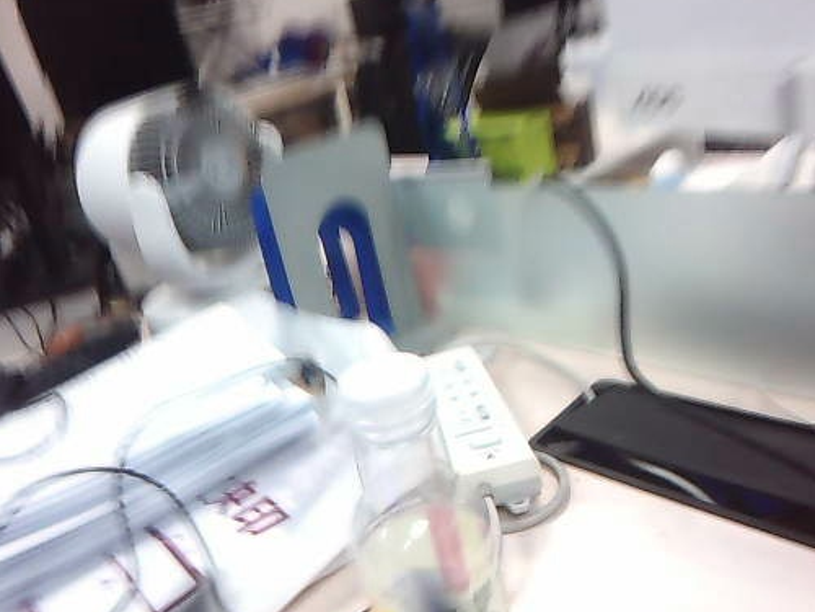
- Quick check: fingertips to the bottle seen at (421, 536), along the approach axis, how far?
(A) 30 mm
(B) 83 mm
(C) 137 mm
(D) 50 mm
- (C)
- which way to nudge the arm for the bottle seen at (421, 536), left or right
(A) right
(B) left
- (A)
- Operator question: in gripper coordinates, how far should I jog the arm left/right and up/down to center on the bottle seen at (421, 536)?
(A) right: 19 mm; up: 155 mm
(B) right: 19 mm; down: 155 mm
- (B)
